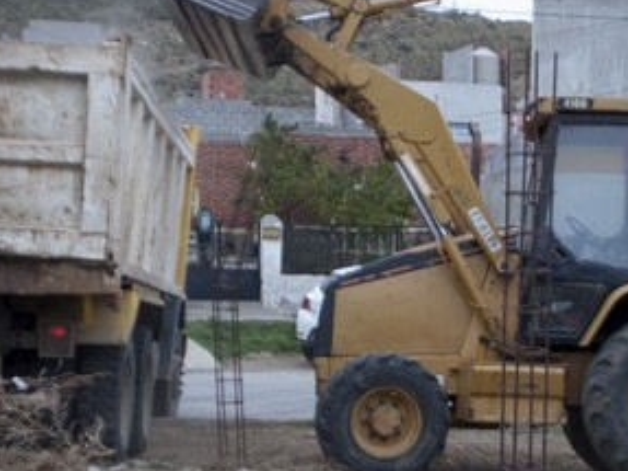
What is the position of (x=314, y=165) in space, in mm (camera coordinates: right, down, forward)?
(2, -1482, 36577)

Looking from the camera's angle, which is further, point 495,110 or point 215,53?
point 495,110

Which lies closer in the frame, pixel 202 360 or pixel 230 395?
pixel 230 395

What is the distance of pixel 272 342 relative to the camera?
29579mm

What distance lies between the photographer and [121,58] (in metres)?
10.6

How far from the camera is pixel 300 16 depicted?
12965 millimetres

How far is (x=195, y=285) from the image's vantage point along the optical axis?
34.2 m

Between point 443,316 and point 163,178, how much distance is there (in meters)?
2.74

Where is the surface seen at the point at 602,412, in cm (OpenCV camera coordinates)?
(201, 123, 1190)

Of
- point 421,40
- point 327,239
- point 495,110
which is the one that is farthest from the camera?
point 421,40

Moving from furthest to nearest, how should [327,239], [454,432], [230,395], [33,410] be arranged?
1. [327,239]
2. [230,395]
3. [454,432]
4. [33,410]

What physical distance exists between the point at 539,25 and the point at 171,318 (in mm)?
30998

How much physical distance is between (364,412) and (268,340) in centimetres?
1761

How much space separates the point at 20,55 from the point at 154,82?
2202 millimetres

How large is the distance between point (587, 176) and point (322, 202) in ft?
78.4

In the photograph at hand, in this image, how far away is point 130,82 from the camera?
1098 cm

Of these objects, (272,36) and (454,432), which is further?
(454,432)

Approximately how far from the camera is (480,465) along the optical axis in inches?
530

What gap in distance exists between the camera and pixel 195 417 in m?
18.3

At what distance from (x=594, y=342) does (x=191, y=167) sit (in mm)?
5336

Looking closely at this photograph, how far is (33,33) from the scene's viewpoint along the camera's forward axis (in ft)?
65.0

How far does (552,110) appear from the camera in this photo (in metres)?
12.1

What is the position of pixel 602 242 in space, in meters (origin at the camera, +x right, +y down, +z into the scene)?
(2.07, 0.05, 12.28)
